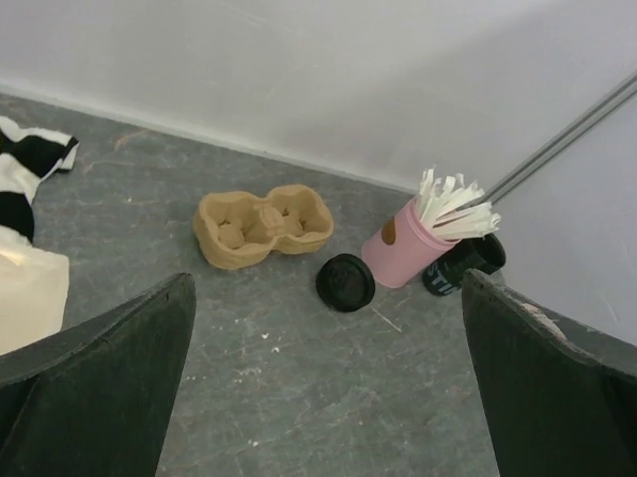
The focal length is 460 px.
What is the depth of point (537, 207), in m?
1.050
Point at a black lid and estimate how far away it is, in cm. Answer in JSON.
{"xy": [345, 284], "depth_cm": 74.9}
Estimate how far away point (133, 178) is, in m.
0.690
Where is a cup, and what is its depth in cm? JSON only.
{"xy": [402, 248], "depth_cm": 77.0}
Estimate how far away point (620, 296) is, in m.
0.864
